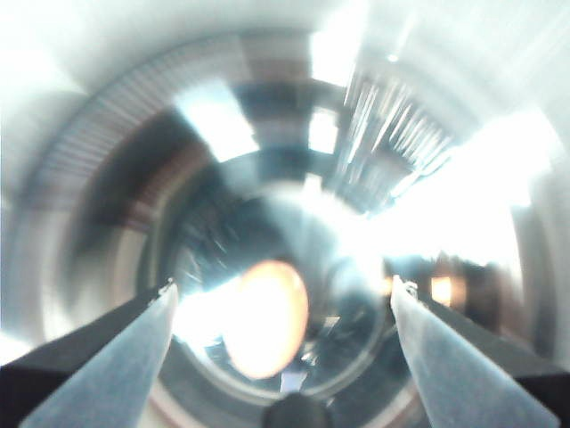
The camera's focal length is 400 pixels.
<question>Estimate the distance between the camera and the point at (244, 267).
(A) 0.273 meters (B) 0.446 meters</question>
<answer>A</answer>
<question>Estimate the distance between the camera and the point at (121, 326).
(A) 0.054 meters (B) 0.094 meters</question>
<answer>B</answer>
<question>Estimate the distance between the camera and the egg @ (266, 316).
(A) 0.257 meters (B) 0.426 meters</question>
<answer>A</answer>
